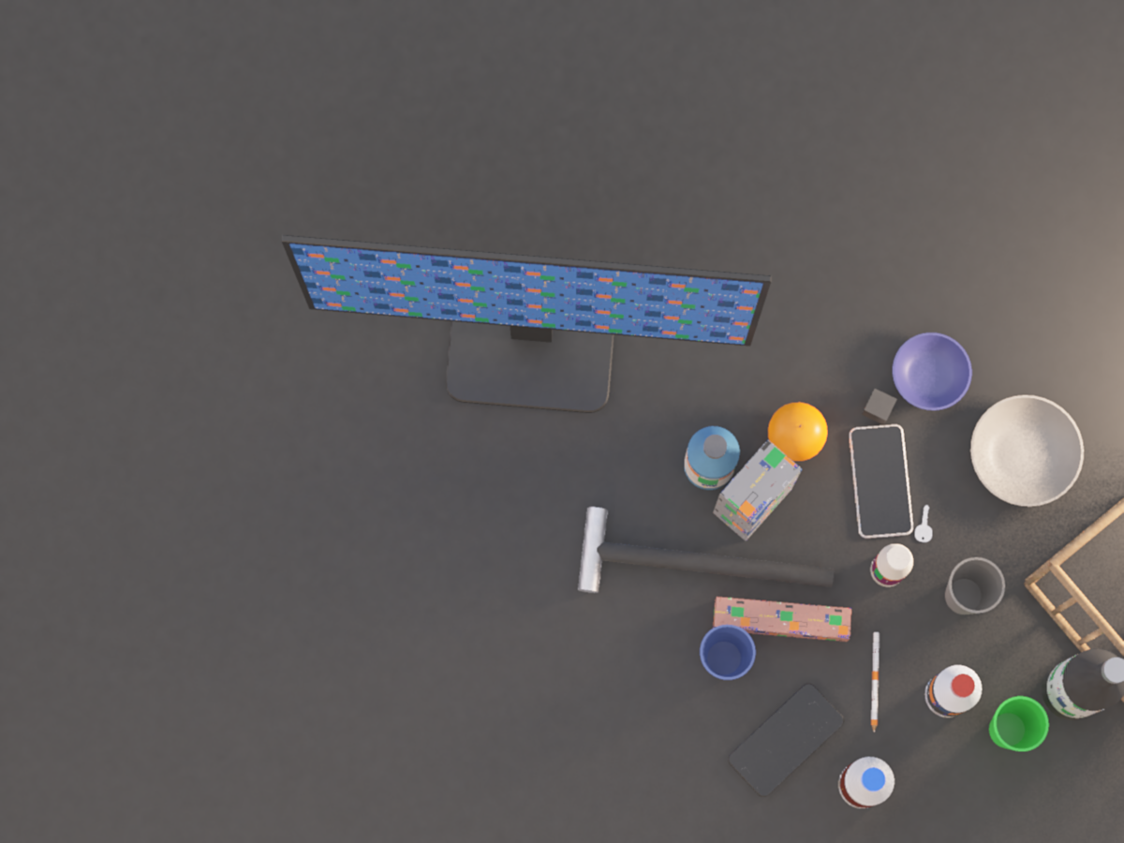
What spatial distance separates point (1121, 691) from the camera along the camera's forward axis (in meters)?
3.361

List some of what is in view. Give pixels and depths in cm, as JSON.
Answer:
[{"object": "key", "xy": [924, 528], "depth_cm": 359.9}, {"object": "bottle", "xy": [711, 457], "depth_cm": 347.8}]

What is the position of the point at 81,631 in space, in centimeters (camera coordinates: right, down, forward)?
(-63.6, 27.8, 357.7)

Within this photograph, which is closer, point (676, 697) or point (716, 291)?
point (716, 291)

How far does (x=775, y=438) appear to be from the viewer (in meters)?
3.570

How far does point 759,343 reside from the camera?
3648mm

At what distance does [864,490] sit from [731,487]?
24.5 centimetres

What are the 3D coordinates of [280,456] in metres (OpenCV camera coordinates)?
(-0.377, 0.047, 3.620)

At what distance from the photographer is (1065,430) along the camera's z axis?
3604 millimetres

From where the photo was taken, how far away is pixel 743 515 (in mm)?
3452

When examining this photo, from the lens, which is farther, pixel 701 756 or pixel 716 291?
pixel 701 756

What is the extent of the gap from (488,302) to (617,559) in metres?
0.415

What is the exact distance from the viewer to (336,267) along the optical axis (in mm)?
3274

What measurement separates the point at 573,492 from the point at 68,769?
0.757 metres

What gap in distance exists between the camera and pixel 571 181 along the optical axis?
3690 millimetres

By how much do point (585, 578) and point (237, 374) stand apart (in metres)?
0.546

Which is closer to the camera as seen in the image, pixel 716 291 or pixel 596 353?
pixel 716 291

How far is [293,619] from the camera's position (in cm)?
358.0
